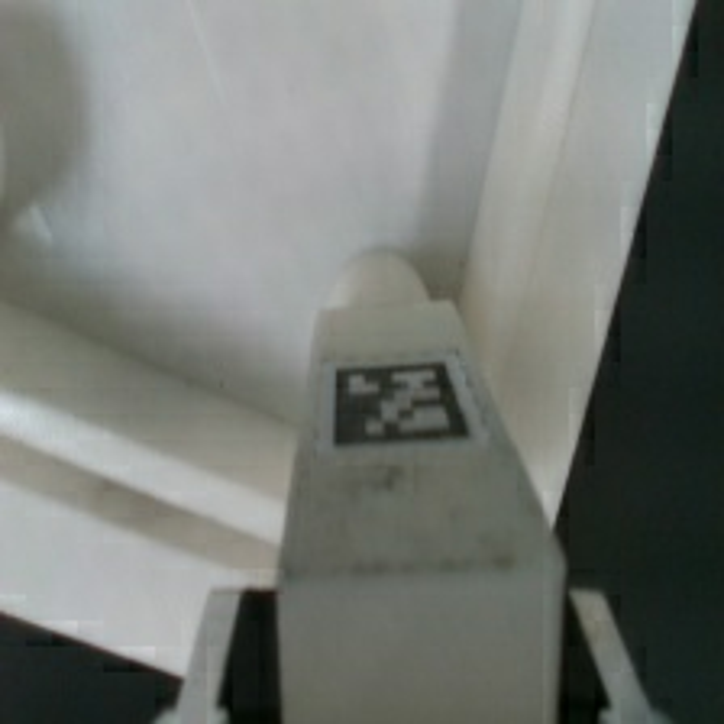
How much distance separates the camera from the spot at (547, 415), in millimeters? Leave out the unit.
119
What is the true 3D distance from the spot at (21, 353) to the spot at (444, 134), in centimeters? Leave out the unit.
10.6
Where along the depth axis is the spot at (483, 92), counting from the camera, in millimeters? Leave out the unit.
129
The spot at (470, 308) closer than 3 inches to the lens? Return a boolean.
false
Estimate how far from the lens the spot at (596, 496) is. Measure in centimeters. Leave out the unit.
15.6
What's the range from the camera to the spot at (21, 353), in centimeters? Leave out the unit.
11.9
